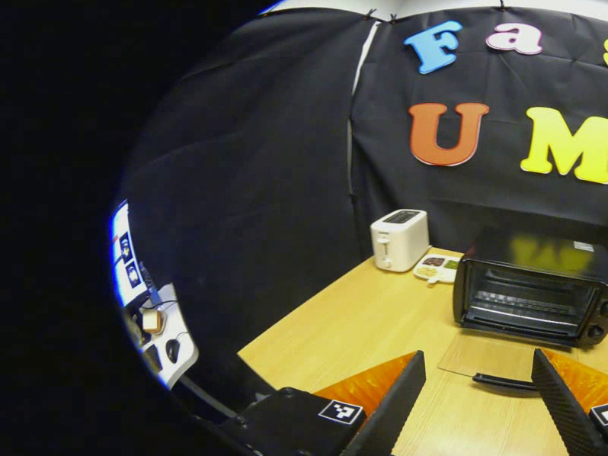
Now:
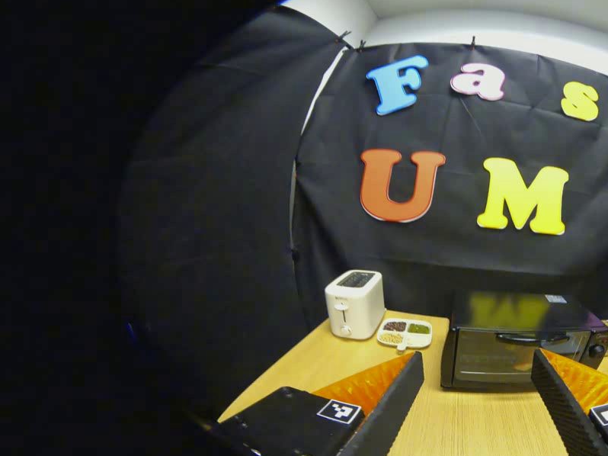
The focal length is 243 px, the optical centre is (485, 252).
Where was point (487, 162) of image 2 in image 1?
[530, 111]
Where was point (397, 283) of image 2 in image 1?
[443, 221]
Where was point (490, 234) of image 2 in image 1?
[534, 179]
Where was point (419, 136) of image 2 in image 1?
[462, 89]
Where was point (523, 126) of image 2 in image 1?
[566, 77]
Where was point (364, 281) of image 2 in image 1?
[408, 218]
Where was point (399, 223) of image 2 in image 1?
[446, 166]
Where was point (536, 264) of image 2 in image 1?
[580, 212]
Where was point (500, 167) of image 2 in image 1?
[543, 115]
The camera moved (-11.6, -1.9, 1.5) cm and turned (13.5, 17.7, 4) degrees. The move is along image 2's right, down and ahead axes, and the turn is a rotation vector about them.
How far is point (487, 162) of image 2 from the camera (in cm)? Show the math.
Same point in image 1: (530, 111)
Lens distortion: too large to triangulate
Depth ≈ 79.5 cm
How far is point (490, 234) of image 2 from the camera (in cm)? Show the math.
Same point in image 1: (534, 179)
Lens distortion: too large to triangulate
Depth ≈ 82.3 cm
